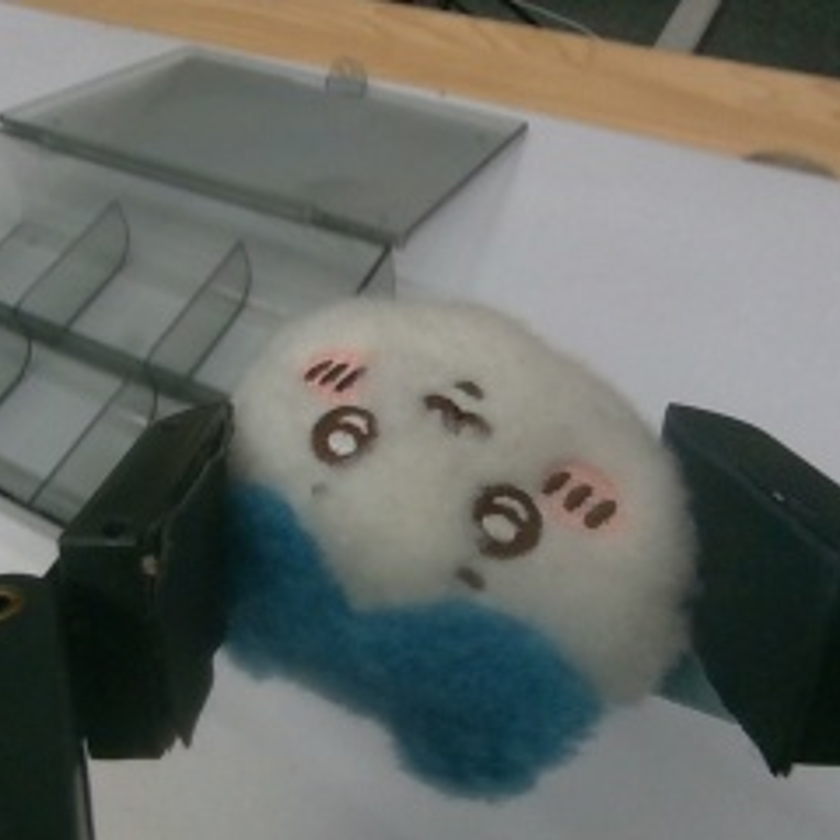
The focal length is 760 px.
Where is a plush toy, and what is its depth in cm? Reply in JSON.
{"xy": [460, 533], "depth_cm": 7.1}
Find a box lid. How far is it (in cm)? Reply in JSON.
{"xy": [341, 155], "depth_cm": 33.5}
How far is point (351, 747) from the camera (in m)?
0.20
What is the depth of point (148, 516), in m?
0.07
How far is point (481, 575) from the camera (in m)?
0.07
